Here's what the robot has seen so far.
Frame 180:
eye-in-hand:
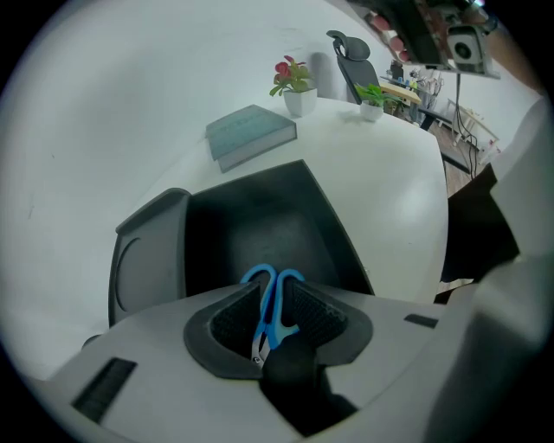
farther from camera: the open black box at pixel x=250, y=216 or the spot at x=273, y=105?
spot at x=273, y=105
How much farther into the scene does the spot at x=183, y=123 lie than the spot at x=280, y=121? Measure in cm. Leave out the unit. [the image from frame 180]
4.1
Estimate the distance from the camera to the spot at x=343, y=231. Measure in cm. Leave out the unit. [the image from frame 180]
9.0
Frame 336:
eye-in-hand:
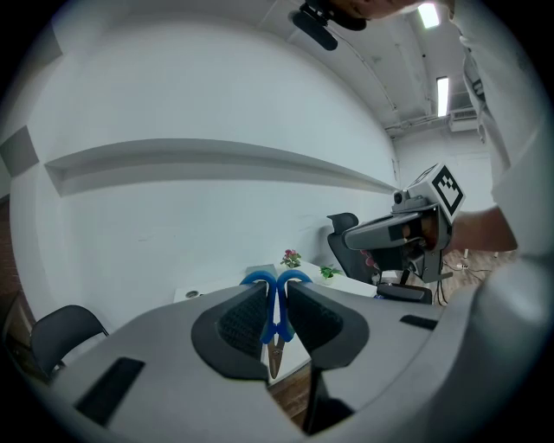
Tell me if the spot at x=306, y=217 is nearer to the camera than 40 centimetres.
No
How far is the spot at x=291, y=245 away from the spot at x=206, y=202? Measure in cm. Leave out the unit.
64.4
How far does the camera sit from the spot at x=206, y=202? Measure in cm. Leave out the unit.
64.0
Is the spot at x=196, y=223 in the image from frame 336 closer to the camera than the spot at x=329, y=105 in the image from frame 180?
No
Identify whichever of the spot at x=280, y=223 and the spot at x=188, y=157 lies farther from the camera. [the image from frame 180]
spot at x=188, y=157
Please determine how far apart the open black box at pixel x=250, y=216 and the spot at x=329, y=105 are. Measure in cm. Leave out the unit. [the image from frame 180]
43.4
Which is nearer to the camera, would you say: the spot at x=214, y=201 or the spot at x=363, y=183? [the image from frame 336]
spot at x=214, y=201
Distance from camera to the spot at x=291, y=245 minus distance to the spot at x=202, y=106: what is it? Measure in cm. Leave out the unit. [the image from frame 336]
50.4
